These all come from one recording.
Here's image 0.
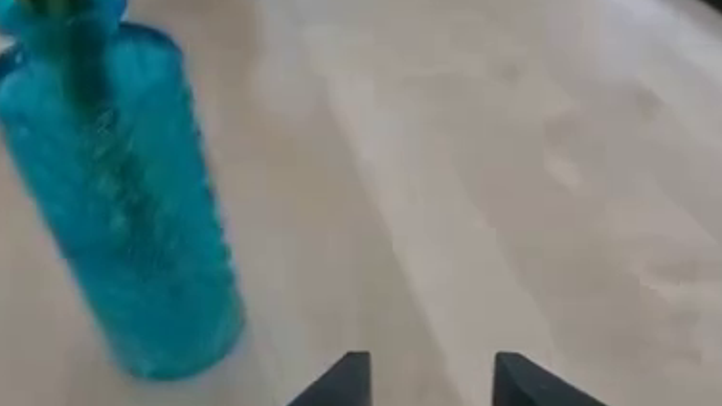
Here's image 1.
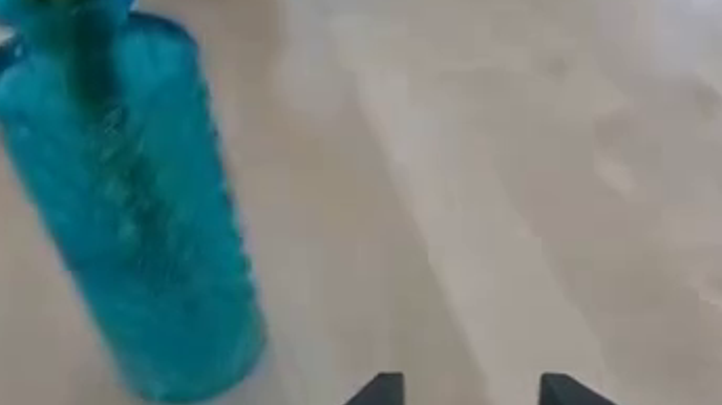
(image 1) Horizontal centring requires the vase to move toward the right.
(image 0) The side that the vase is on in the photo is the left.
